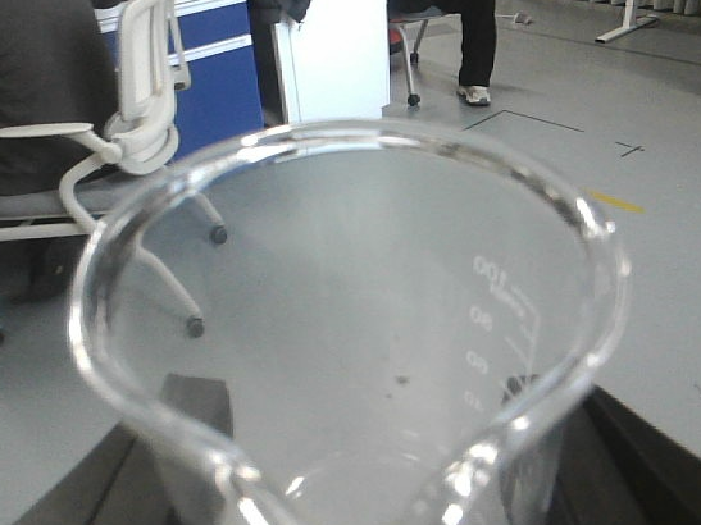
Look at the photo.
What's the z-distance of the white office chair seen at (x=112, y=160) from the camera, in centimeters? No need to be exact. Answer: It's 150cm away.
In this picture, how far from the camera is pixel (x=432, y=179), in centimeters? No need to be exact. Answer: 12cm.
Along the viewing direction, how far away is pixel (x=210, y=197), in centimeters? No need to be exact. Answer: Close to 12cm.
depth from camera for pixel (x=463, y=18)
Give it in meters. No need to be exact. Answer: I'd estimate 3.07m.
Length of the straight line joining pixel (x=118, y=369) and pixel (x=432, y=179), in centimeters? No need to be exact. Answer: Best guess: 6cm.
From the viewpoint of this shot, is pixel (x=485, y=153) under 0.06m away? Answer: no
